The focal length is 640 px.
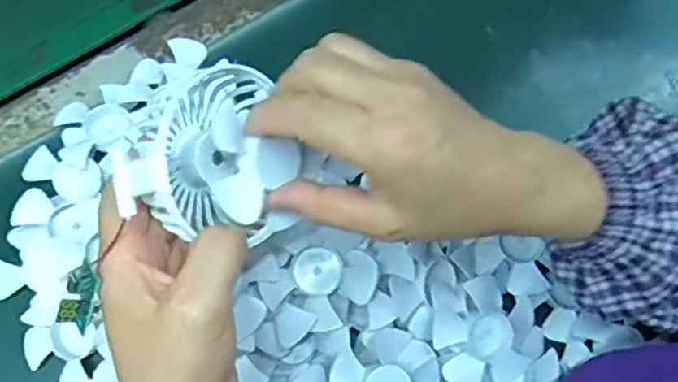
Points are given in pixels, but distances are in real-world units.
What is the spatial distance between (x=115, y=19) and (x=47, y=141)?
111 millimetres

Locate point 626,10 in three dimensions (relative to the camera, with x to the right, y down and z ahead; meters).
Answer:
(0.224, -0.141, 0.499)

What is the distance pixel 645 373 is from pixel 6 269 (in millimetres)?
396

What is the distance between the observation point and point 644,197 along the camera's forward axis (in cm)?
32.4

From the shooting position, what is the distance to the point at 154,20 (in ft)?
1.62

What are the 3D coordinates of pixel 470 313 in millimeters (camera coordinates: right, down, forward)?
(82, 77, 403)

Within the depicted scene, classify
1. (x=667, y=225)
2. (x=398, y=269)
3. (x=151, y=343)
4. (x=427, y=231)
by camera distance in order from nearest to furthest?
1. (x=151, y=343)
2. (x=427, y=231)
3. (x=667, y=225)
4. (x=398, y=269)

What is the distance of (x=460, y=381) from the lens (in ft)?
1.30

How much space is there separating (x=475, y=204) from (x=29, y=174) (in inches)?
12.31

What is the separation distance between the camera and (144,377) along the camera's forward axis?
26.7cm

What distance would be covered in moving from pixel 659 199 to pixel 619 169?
2.5 cm

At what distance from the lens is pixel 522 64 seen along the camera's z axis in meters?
0.50

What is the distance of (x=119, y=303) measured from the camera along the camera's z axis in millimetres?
271

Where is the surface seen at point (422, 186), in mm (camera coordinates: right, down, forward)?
(36, -2, 278)

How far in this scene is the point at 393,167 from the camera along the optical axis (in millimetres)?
273

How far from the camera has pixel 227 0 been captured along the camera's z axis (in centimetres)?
49.3

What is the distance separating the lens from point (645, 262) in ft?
1.08

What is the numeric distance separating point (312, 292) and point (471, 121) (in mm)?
159

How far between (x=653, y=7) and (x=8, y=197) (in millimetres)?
503

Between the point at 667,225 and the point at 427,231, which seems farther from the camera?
the point at 667,225

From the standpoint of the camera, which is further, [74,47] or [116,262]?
[74,47]

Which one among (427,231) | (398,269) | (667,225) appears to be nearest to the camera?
(427,231)

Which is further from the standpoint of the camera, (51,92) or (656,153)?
(51,92)
